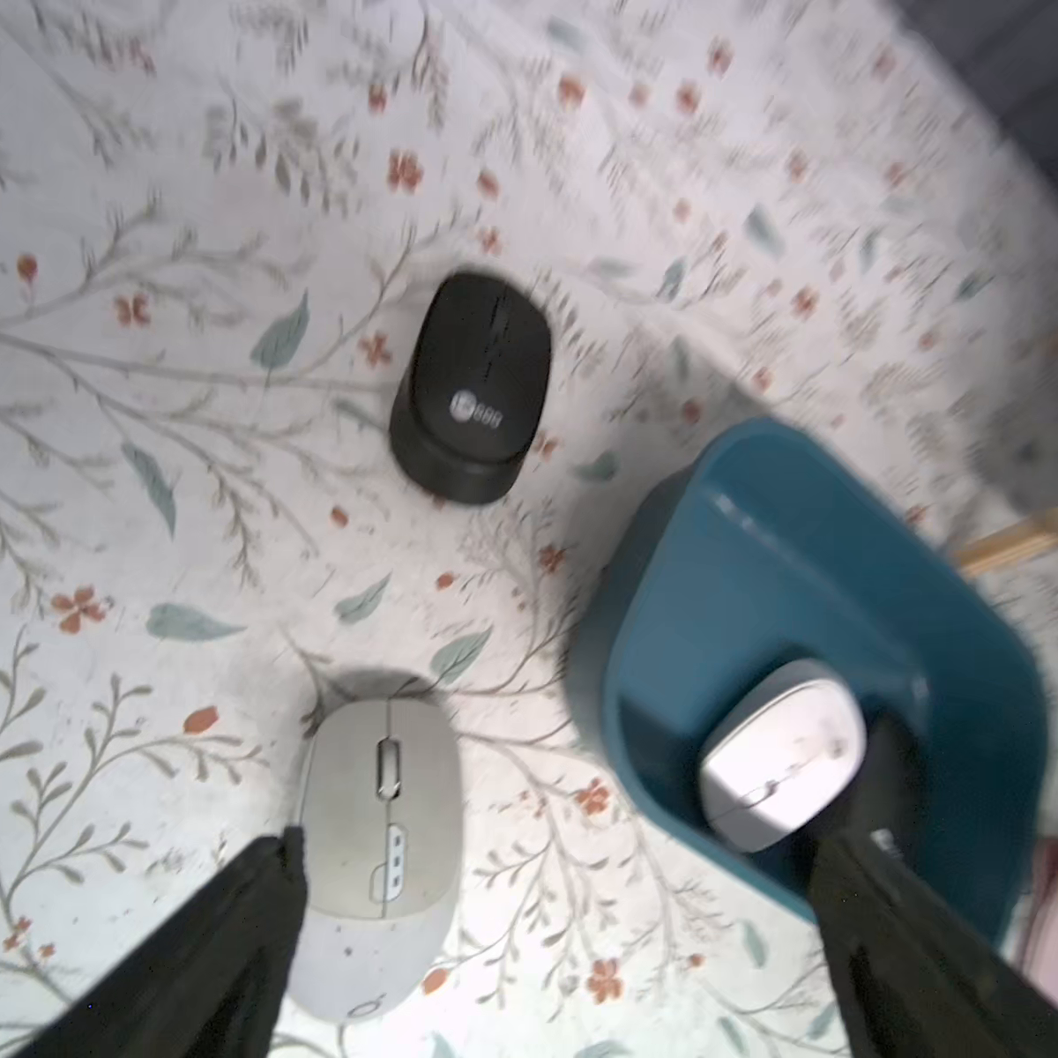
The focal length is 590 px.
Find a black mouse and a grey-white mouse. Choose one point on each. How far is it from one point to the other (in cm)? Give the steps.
Black mouse: pixel (473, 391), depth ≈ 23.6 cm
Grey-white mouse: pixel (384, 777), depth ≈ 20.9 cm
Gap across the image ≈ 13.6 cm
Depth gap = 23.6 - 20.9 = 2.7 cm
Total distance = √(gap across the image² + depth gap²) = √(13.6² + 2.7²) = 13.9 cm
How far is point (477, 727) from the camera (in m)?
0.254
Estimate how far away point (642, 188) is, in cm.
31.6
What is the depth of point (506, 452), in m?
0.240
